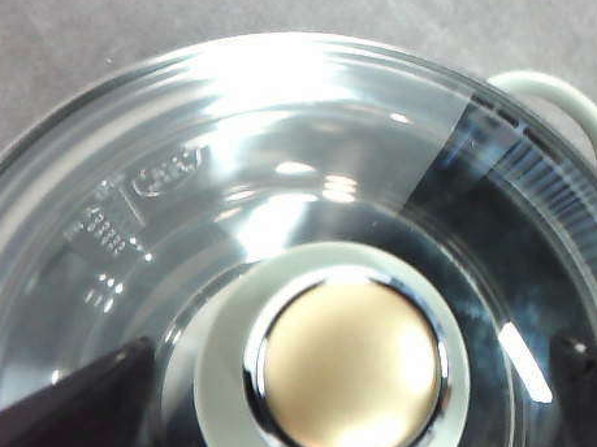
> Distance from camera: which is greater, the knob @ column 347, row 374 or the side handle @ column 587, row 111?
The side handle.
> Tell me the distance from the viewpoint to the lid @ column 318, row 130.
0.223 metres.
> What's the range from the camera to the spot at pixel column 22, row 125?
0.351 metres.
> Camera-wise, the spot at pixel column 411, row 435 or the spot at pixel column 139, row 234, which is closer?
The spot at pixel column 411, row 435.
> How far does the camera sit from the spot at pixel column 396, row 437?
0.124 metres.
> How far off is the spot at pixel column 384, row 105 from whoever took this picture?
0.219 metres.
